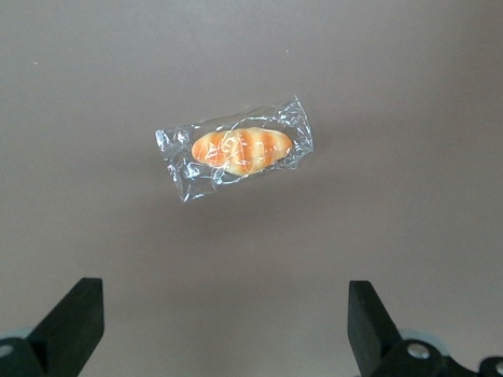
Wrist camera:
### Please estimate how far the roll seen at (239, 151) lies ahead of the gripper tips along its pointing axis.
38 cm

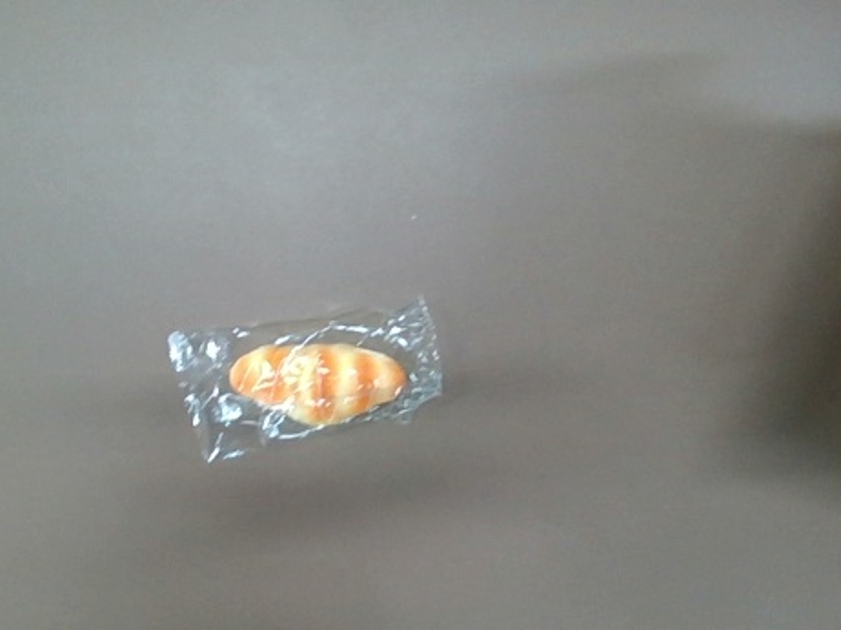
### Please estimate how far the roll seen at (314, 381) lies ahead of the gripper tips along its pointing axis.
37 cm

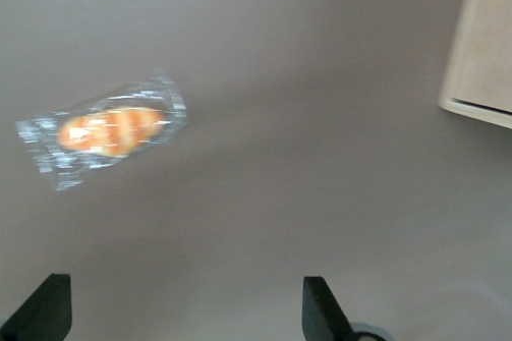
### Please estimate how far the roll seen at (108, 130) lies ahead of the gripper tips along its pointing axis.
34 cm

